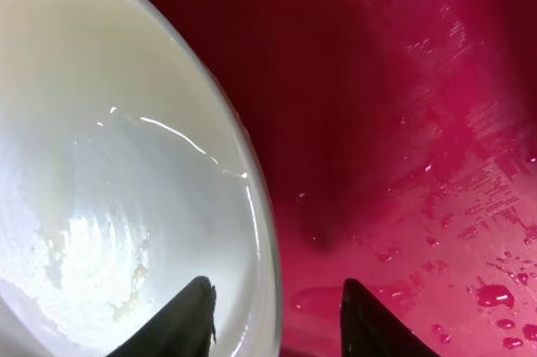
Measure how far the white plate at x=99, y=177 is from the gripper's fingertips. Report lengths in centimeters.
approximately 6.9 centimeters
